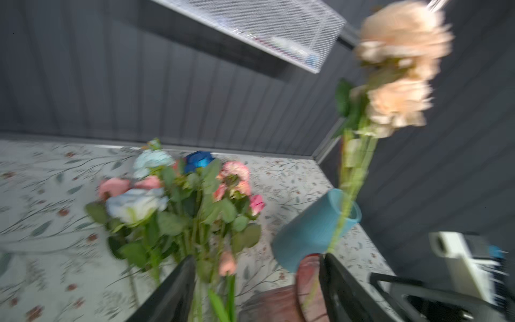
Question: If we want the gripper farther from the vase located at (303, 238), do we nudge it right or left?
Answer: left

Question: Pretend the robot grabs the rose located at (131, 207) and brings it to the vase located at (303, 238). Does the gripper carry it left or right in the frame?
Answer: right

Question: gripper goes 9 centimeters forward, fingertips past the vase located at (303, 238)? (Y/N)
Answer: N

